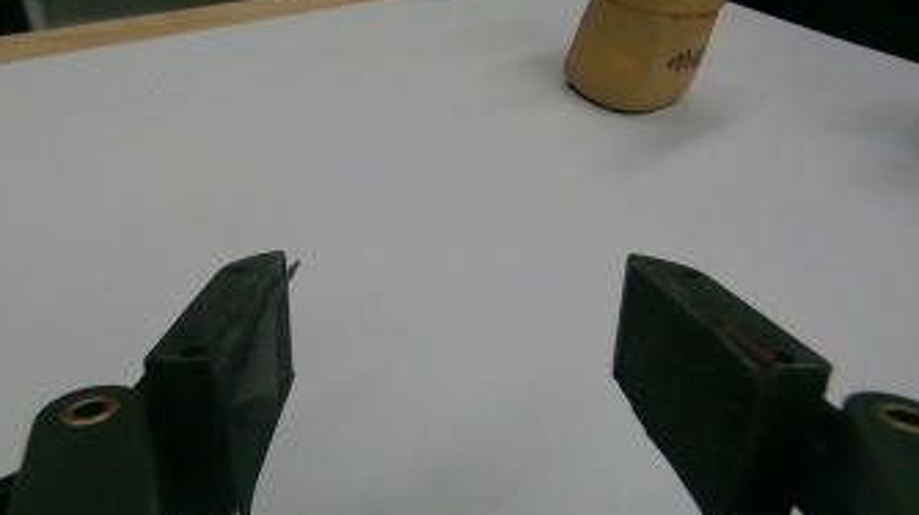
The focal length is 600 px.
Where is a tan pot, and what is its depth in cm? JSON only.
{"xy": [645, 28], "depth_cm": 33.4}
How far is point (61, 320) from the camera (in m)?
0.207
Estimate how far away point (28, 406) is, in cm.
18.0
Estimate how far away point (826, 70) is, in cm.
45.7
